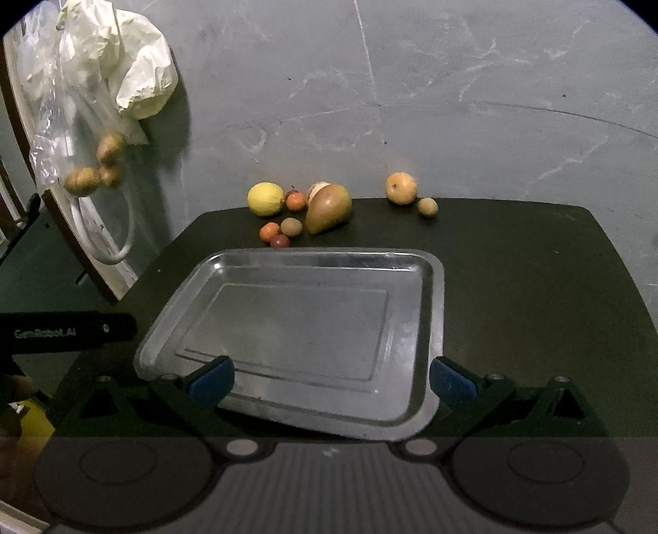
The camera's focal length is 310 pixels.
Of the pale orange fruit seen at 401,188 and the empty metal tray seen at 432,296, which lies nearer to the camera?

the empty metal tray

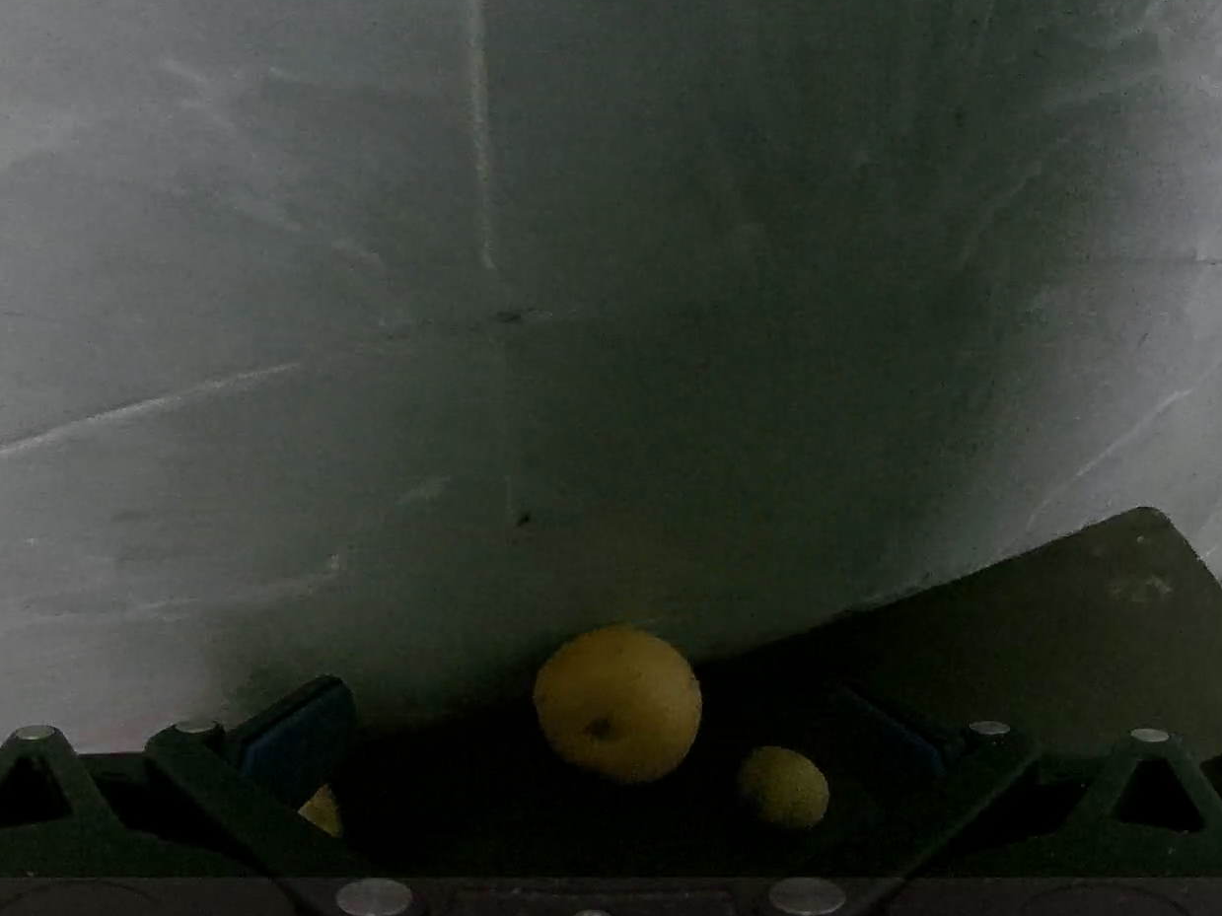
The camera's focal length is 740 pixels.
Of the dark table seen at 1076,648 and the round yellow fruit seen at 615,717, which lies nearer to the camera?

the round yellow fruit

